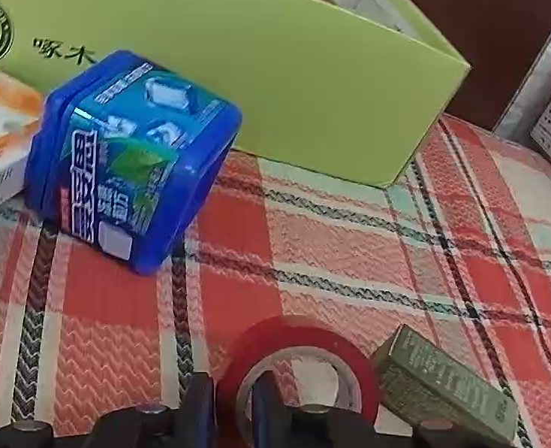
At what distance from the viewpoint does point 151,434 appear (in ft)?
0.319

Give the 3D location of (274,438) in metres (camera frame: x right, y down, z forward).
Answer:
(0.000, 0.040, 0.100)

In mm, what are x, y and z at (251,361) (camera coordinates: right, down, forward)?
(-6, 35, 142)

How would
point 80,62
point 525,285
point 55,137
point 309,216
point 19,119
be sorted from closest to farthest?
point 55,137 < point 19,119 < point 80,62 < point 309,216 < point 525,285

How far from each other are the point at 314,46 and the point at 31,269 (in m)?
0.154

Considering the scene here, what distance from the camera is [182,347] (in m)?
0.181

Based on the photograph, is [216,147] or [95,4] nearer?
[216,147]

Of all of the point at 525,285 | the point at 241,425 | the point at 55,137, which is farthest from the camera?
the point at 525,285

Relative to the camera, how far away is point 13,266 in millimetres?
174

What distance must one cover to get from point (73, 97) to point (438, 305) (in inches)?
7.50

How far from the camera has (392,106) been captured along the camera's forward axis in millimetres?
273

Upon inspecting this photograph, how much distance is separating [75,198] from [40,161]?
0.018 meters

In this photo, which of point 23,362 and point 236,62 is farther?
point 236,62

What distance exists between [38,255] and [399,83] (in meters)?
0.183

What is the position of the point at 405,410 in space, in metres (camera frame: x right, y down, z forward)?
(0.050, 0.069, 0.198)

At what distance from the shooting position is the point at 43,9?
20.9 cm

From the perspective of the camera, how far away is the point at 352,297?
0.240m

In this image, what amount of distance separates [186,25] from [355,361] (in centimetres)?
15.7

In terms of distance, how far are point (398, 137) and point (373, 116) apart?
0.021 metres

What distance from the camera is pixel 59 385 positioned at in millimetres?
151

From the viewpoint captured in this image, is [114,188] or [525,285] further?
[525,285]

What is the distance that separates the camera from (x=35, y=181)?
184 millimetres

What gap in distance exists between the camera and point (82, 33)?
0.221 meters
